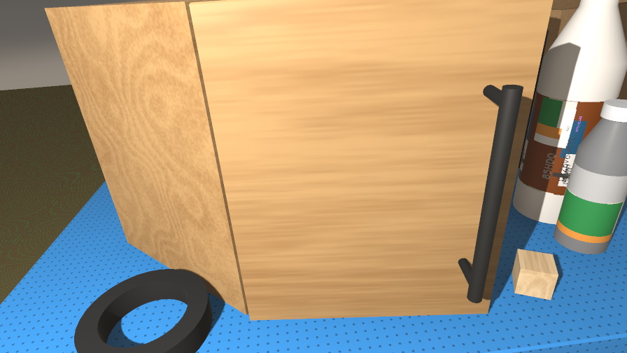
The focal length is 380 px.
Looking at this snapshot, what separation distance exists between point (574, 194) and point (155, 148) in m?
0.417

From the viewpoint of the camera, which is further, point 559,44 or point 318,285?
point 559,44

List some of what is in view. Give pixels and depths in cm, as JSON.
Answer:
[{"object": "bottle", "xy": [596, 184], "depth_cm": 36.8}, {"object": "block", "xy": [534, 274], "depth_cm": 34.2}]

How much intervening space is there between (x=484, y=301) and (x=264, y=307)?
19.4 centimetres

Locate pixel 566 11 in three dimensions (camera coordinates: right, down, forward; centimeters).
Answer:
(35.7, -23.3, 52.9)

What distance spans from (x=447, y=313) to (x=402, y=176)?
14.8 centimetres

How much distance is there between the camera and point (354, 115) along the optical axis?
0.254 m

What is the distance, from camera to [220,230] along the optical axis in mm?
319

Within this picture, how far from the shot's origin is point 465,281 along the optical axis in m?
0.319

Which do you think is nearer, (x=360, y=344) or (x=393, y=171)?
(x=393, y=171)

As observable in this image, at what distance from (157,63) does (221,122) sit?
0.072 metres

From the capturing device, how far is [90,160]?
239.2cm

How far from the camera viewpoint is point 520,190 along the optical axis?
46.9 cm

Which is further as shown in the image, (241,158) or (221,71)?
(241,158)

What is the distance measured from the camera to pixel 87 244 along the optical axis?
0.472m

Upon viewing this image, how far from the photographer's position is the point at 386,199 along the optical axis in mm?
284

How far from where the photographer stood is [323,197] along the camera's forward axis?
0.930 ft

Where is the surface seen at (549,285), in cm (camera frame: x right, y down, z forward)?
(21.5, 9.9, 34.2)
